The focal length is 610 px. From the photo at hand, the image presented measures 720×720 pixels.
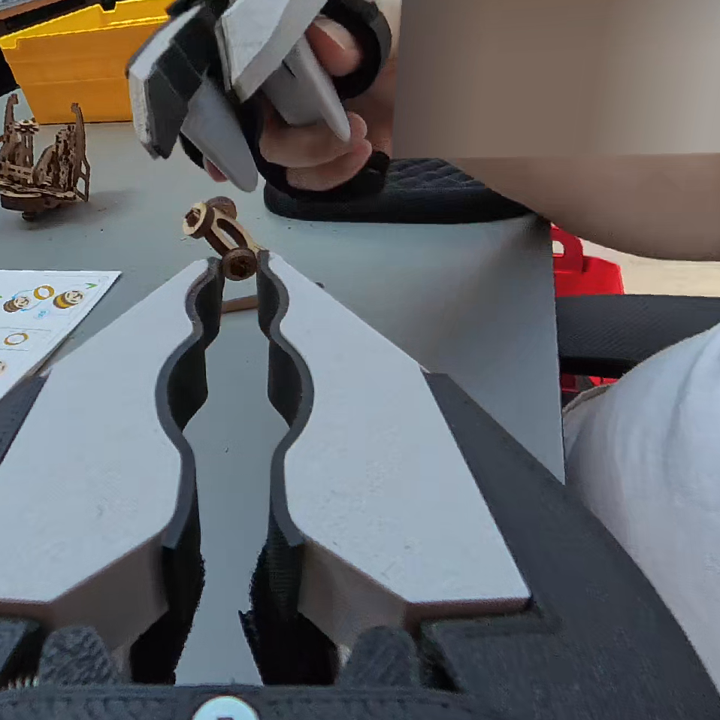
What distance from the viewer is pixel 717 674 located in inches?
8.44

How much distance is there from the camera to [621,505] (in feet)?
0.851

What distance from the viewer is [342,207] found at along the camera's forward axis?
39.6cm

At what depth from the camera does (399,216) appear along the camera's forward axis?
39.2 centimetres

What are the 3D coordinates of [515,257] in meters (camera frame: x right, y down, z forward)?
(0.080, -0.060, 0.356)

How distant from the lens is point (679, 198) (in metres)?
0.349

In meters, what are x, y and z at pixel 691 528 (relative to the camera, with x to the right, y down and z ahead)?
(0.106, 0.054, 0.235)

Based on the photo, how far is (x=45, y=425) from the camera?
80 mm

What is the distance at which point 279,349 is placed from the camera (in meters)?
0.102

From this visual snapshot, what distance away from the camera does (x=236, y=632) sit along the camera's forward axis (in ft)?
0.622

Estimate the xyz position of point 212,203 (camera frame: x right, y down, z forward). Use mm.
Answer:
(-38, -40, 145)

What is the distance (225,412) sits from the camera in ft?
0.866
